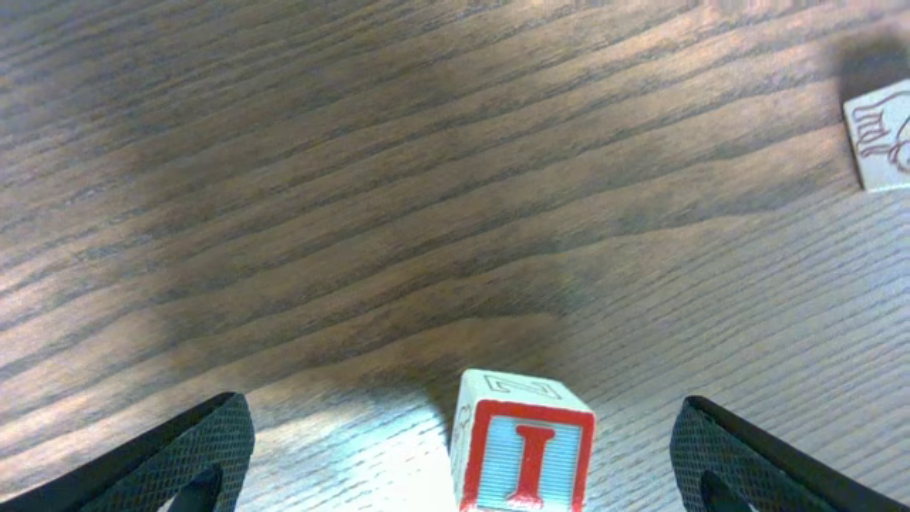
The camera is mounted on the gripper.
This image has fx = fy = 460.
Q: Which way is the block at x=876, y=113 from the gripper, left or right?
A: Right.
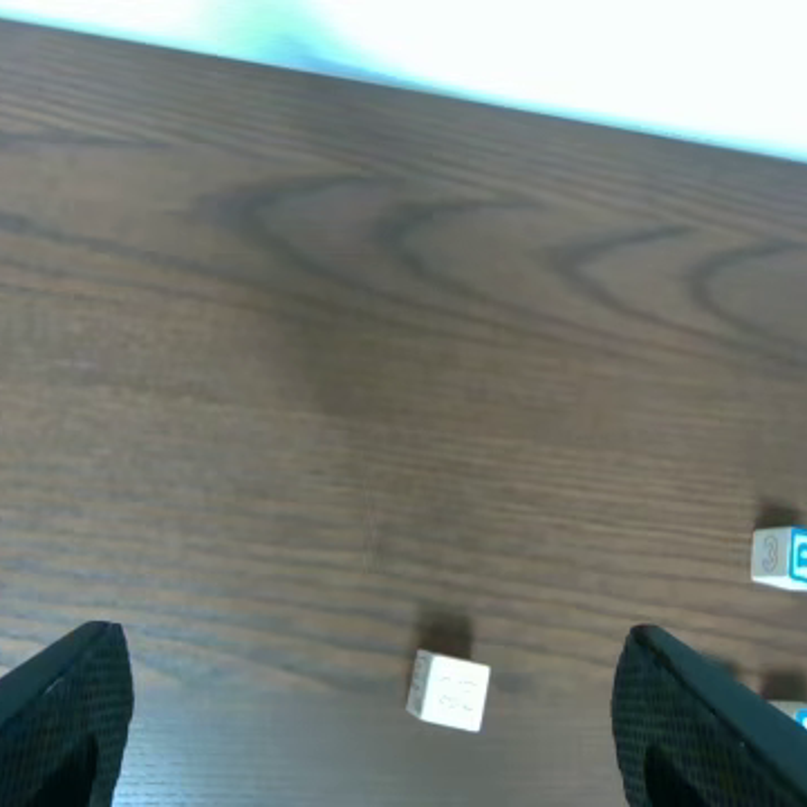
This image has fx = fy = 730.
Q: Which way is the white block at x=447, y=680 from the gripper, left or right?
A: Right.
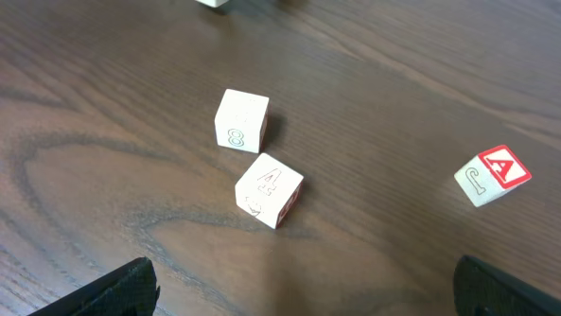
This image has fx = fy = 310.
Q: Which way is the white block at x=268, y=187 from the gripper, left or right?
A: Left.
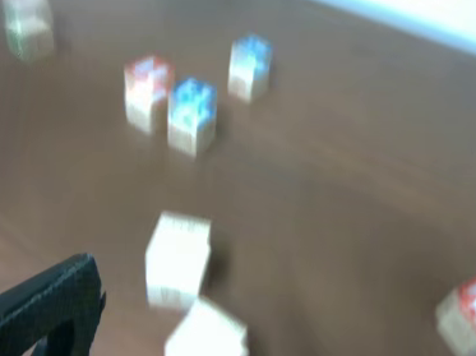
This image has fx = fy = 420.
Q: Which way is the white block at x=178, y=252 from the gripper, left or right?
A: Left.
